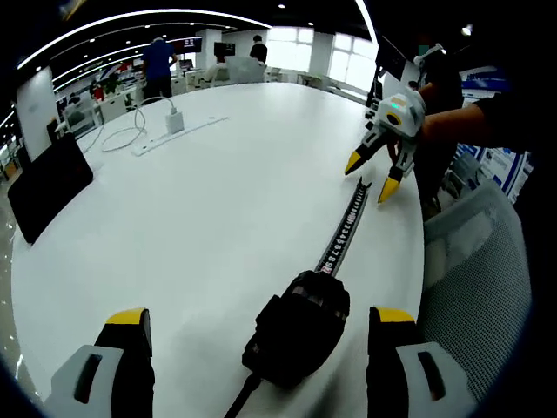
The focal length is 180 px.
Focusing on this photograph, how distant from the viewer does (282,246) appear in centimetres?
21.8

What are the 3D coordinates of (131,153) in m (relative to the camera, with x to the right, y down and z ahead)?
(-0.327, -0.161, 0.336)

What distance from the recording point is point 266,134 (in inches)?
17.09

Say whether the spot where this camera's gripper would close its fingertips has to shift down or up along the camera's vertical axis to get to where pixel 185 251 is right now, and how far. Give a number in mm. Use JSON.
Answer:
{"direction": "up", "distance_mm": 23}

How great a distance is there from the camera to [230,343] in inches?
5.47

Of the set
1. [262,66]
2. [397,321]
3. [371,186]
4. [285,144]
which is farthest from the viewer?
[262,66]

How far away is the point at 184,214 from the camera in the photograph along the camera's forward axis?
0.232 meters

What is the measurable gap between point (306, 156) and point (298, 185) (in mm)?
116

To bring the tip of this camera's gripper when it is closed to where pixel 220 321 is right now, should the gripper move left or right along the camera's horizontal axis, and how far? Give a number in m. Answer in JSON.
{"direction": "left", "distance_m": 0.048}

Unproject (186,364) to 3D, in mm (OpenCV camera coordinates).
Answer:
(-73, 129, 117)

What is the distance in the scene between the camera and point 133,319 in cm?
7.1

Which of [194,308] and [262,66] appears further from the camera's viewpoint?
[262,66]

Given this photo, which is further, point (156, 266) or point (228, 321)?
point (156, 266)

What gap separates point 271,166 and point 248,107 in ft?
1.467

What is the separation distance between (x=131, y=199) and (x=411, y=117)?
45.7 centimetres

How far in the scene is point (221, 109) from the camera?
22.89 inches

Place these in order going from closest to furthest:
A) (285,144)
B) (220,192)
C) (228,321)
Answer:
(228,321) < (220,192) < (285,144)

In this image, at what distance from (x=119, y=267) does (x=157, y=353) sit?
11.1 cm

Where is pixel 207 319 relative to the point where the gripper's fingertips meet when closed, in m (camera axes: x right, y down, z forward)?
(-0.060, 0.035, 0.035)

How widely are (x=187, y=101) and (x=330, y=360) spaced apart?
39.02 inches

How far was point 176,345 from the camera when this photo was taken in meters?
0.127

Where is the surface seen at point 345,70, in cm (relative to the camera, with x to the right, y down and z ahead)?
(208.7, -403.5, 344.7)

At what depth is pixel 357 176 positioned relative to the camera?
1.163 ft

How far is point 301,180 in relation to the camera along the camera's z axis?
31.1cm

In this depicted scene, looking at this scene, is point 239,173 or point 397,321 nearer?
point 397,321

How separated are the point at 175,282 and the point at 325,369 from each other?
174 millimetres

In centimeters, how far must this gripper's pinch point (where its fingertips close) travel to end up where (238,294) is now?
6.8
